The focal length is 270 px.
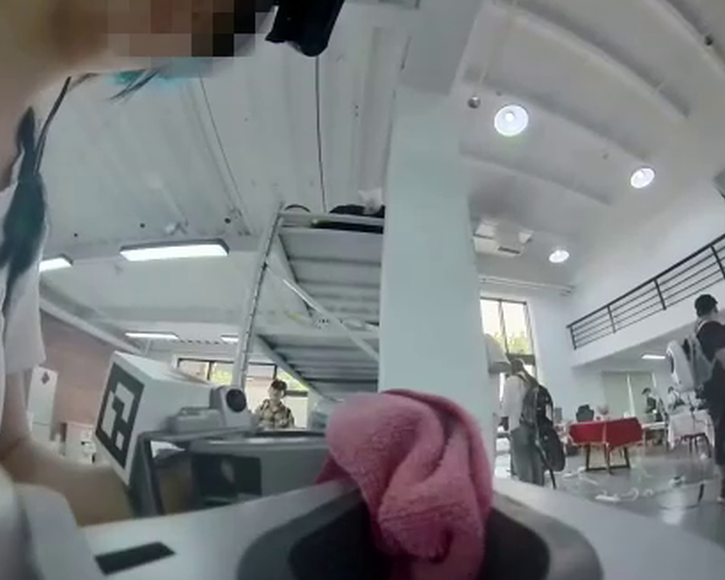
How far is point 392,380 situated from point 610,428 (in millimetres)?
3476

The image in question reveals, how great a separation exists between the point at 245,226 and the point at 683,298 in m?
7.173

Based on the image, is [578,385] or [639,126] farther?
[578,385]

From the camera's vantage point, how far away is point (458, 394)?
0.545 m

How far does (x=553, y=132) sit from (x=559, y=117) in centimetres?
30.5

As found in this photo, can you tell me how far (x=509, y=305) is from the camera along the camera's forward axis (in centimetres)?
697.1

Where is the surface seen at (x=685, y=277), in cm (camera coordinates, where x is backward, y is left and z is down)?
(-295.5, -619.2, -64.7)

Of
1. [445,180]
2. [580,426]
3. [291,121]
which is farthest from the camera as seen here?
[580,426]

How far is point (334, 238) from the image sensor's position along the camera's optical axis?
110.8 centimetres

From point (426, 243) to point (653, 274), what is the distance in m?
6.663

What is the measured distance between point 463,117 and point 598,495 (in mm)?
5789

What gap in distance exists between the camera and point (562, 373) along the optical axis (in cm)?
537.6

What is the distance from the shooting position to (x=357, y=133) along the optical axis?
173.4 cm

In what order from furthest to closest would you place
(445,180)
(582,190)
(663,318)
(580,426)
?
1. (582,190)
2. (663,318)
3. (580,426)
4. (445,180)

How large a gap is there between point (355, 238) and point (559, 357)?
7.102 m

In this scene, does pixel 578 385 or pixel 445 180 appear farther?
pixel 578 385

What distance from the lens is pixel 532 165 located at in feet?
15.459

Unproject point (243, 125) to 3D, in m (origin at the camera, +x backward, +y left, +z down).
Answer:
(-1.713, 0.817, -1.088)

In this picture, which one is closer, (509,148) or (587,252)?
(509,148)

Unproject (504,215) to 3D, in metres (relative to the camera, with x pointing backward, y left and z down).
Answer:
(-5.865, -3.282, -1.923)

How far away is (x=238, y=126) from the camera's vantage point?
5.652 ft

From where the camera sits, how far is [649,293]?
3.745m

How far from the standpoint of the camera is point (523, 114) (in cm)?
317.5
